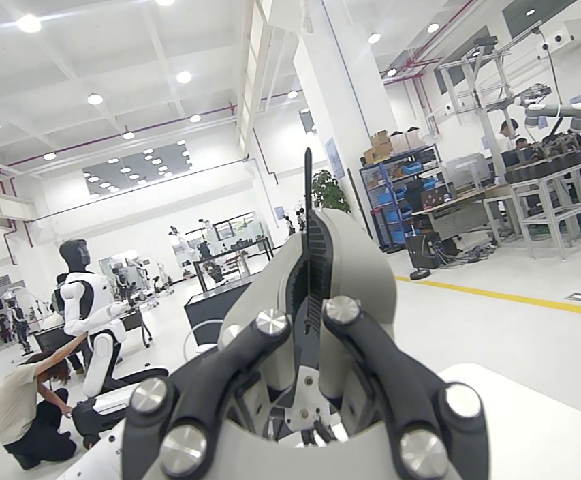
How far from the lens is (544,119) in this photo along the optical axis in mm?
3217

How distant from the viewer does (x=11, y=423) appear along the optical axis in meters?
2.31

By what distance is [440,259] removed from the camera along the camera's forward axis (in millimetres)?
3931

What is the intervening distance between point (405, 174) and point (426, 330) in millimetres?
2528

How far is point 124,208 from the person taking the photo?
6.45m

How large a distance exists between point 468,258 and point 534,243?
0.66 m

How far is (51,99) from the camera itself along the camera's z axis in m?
4.58

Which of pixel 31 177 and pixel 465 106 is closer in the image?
pixel 465 106

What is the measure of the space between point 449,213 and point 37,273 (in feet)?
23.70

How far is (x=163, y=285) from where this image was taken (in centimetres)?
626.0

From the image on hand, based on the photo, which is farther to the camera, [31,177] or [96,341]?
[31,177]

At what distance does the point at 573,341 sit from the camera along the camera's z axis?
1738 mm

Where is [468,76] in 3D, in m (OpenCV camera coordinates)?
(2.287, -2.067, 3.911)

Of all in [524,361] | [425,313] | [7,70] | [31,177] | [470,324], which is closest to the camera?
[524,361]

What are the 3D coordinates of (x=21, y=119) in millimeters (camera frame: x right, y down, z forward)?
(-3955, -1772, 4631)

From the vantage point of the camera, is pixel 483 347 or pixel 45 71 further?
pixel 45 71

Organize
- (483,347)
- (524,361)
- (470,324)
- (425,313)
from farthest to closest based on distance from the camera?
(425,313) → (470,324) → (483,347) → (524,361)

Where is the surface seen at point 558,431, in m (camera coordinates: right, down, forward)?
(0.452, 0.322, 0.514)

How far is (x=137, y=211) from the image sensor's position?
21.143 ft

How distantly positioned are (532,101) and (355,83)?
6.275 feet

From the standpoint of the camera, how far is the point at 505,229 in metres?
3.90

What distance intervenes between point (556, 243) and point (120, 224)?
22.229 feet

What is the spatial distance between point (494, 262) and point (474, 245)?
0.66 meters
